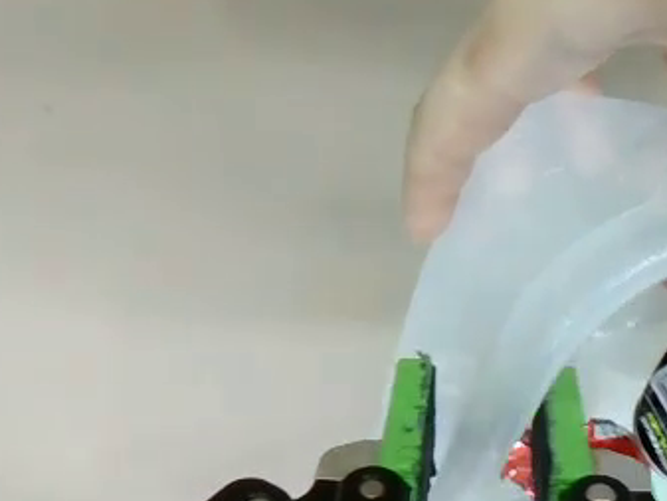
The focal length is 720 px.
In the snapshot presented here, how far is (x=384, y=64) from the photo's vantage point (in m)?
0.35

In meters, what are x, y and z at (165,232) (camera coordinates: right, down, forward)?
(-0.089, -0.009, 0.374)

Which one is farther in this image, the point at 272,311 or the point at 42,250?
the point at 272,311

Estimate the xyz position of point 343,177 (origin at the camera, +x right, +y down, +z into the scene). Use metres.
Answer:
(0.005, -0.039, 0.379)

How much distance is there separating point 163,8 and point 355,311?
209 mm

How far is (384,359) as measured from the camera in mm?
457

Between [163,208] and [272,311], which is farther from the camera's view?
[272,311]

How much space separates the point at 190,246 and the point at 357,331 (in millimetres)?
119

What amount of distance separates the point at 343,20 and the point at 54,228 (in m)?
0.18

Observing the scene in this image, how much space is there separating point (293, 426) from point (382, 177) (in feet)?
0.61

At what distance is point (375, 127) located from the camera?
36.7 centimetres

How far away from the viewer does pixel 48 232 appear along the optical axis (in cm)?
35.8

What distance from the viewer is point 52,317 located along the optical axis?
38.5cm

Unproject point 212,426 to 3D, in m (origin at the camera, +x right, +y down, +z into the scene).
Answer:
(-0.080, 0.114, 0.455)

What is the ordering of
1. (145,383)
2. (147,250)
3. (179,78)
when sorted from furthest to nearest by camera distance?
(145,383)
(147,250)
(179,78)

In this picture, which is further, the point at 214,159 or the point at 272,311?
the point at 272,311

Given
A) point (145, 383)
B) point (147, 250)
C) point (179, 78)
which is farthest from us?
point (145, 383)

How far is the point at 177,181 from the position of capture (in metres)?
0.36

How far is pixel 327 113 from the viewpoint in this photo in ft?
1.17

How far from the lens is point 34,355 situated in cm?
39.6

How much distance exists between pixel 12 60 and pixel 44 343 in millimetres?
165

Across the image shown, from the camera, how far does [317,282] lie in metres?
0.41
